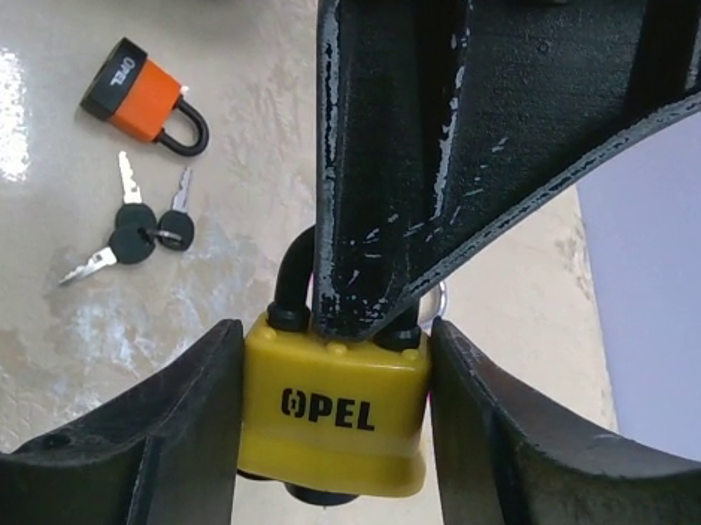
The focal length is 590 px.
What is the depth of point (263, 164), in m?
0.393
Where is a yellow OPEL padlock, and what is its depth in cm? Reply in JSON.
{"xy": [333, 416], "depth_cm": 13.4}
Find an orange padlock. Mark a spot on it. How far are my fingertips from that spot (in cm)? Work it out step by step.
Where the fingertips would meet: at (337, 333), depth: about 14.9 cm
Orange padlock: at (133, 96), depth: about 32.1 cm
Ahead = object depth - fingertip depth = 32.1 - 14.9 = 17.2 cm
Right of the fingertips: about -11.4 cm
Down from the fingertips: about -10.9 cm
Total distance = sqrt(ahead^2 + right^2 + down^2) = sqrt(17.2^2 + (-11.4)^2 + (-10.9)^2) = 23.3 cm
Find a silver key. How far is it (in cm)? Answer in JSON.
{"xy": [130, 190], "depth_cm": 33.4}
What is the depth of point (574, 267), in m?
0.604
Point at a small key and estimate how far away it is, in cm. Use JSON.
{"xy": [176, 222], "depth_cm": 34.3}
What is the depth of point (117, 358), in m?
0.316
